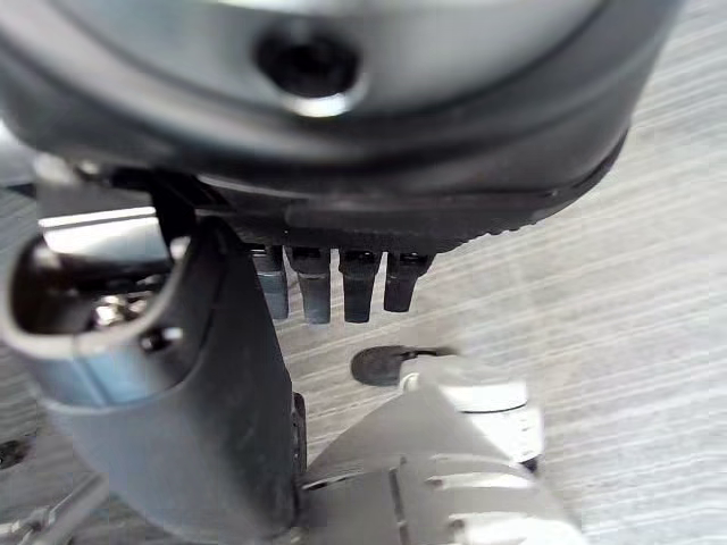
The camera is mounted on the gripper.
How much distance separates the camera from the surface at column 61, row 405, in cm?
4.6 cm.
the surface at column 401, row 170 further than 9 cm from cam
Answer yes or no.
No.
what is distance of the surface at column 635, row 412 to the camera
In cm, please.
53.3 cm.
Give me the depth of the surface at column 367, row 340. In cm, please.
59.0 cm.
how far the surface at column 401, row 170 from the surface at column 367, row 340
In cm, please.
54.4 cm.
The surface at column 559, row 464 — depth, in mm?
547 mm.
